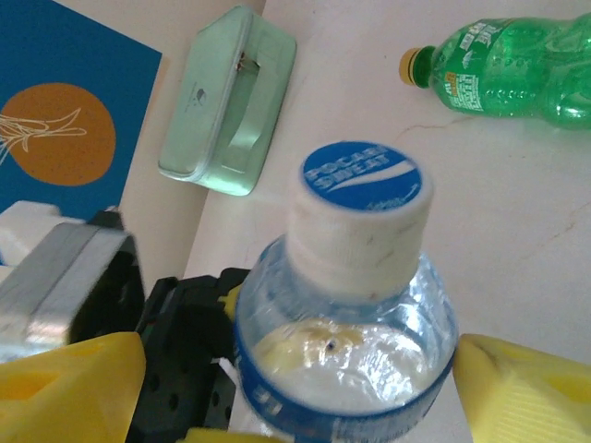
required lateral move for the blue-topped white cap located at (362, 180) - right
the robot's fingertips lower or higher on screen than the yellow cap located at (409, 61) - lower
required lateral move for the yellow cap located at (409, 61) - right
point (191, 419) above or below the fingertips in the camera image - below
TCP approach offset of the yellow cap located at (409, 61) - 25 cm
